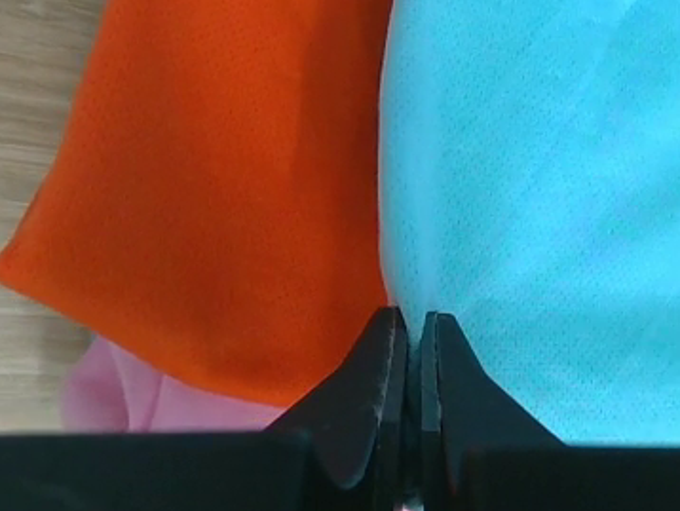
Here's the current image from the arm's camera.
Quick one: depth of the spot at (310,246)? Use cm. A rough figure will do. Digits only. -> 17
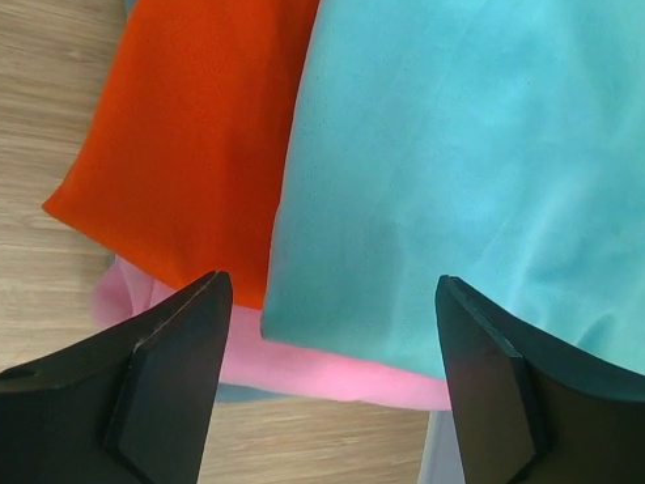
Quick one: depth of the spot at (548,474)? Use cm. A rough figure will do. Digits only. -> 7
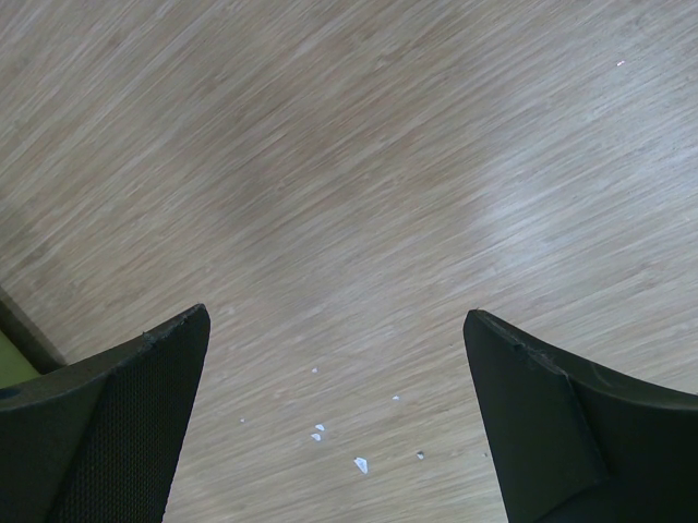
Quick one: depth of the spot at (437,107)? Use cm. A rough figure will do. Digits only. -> 23
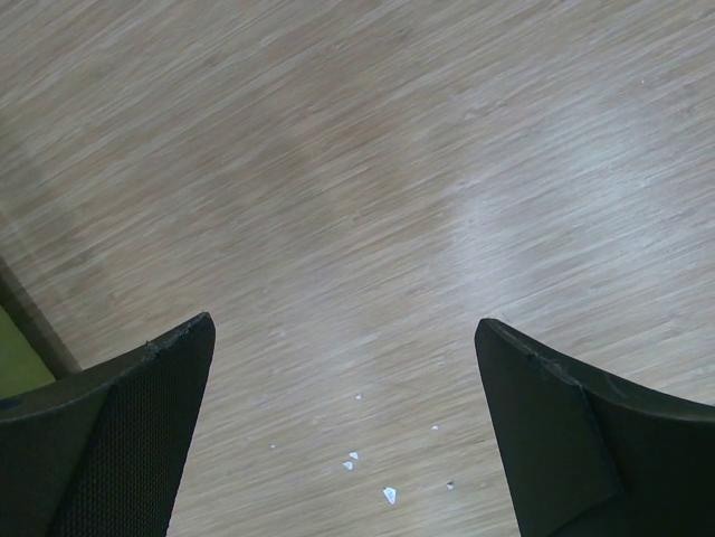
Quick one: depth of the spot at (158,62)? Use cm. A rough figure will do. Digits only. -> 26
